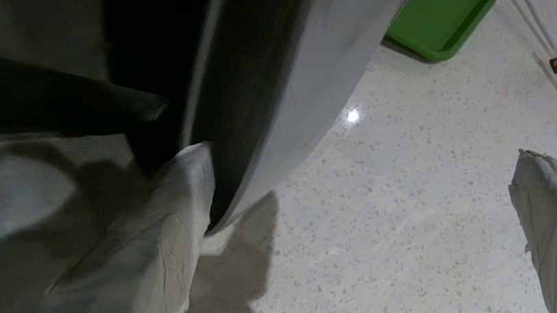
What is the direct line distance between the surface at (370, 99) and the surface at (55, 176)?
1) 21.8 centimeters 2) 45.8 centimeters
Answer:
1
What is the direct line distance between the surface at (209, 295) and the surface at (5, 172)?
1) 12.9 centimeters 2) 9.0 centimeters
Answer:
1
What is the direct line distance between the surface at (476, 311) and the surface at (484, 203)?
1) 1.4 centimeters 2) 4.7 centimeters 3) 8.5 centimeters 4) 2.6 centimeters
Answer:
3
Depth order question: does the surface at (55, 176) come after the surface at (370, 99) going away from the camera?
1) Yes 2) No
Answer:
2
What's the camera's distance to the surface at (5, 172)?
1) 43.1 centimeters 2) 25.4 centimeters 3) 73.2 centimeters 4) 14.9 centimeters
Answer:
2
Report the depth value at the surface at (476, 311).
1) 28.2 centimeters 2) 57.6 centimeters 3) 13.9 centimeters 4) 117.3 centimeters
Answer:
1
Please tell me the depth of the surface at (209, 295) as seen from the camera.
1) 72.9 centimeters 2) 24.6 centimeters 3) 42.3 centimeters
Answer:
2
